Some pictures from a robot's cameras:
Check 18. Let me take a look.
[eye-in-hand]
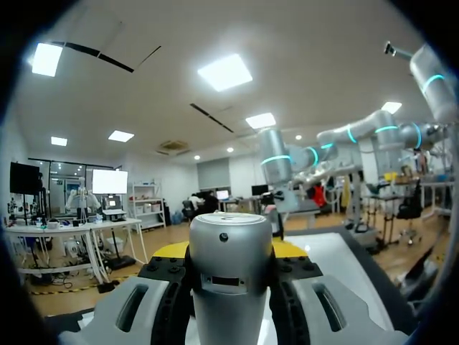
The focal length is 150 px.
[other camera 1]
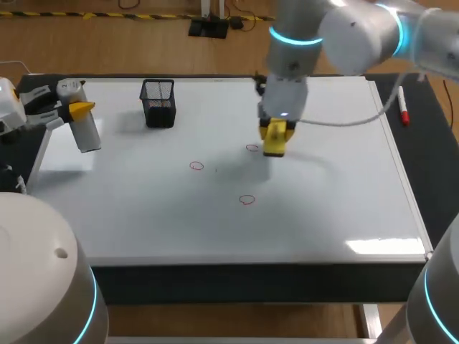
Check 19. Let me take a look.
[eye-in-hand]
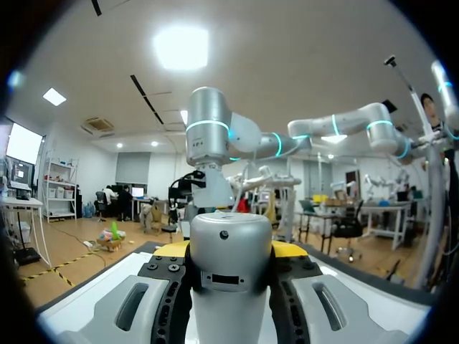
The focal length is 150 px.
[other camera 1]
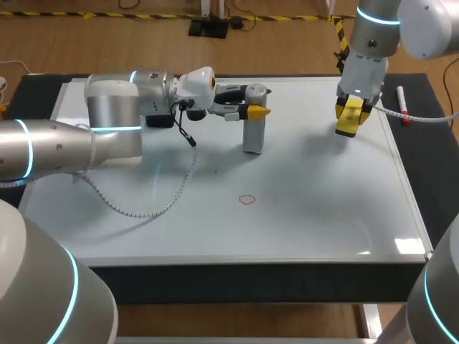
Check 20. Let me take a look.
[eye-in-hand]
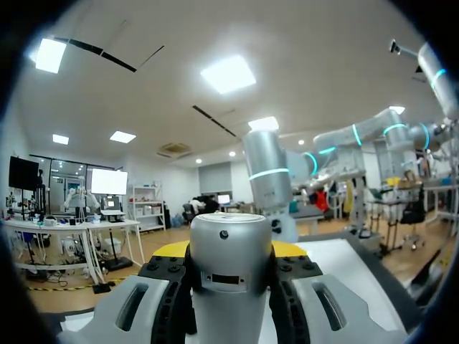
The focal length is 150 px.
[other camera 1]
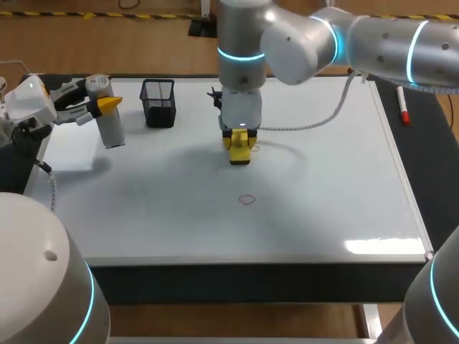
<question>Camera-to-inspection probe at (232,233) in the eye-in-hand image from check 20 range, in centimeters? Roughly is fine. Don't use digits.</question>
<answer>Seven centimetres</answer>
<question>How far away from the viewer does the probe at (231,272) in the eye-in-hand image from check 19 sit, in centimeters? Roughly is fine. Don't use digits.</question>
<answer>Seven centimetres</answer>
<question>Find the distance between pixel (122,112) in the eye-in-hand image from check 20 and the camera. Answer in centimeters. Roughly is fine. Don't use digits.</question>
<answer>Two hundred seven centimetres</answer>
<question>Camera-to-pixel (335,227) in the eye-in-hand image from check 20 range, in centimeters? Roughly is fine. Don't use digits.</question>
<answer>Two hundred ninety centimetres</answer>
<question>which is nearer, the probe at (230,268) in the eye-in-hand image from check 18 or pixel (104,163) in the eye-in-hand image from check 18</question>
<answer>The probe at (230,268) in the eye-in-hand image from check 18</answer>
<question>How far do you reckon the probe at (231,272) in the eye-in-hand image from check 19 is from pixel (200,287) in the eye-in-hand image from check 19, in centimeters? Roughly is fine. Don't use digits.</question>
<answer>Two centimetres</answer>
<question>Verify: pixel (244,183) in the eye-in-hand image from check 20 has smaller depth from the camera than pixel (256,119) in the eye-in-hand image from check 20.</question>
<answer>No</answer>
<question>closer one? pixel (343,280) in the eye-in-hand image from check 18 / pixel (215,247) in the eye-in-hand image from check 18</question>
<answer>Pixel (215,247) in the eye-in-hand image from check 18</answer>
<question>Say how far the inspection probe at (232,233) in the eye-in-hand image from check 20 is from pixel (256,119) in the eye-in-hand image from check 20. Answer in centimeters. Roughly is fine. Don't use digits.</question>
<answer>Three hundred thirty-three centimetres</answer>
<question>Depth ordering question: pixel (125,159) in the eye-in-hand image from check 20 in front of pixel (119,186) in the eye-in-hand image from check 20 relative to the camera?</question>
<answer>No</answer>
